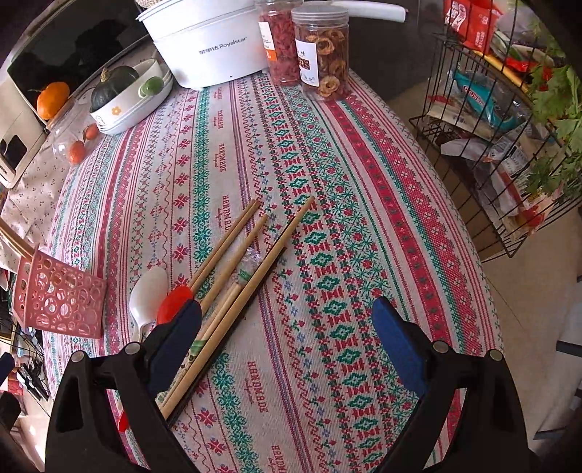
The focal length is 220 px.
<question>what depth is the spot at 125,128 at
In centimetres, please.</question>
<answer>27.1 centimetres.</answer>
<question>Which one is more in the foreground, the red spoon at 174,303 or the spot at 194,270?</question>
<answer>The red spoon at 174,303.</answer>
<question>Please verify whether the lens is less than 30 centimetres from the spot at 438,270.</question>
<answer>Yes.</answer>
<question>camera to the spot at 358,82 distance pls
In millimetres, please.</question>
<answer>239 millimetres.</answer>
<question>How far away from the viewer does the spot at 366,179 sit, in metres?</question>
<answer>0.180 metres.</answer>
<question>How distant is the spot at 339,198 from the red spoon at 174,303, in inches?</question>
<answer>6.1 inches.</answer>
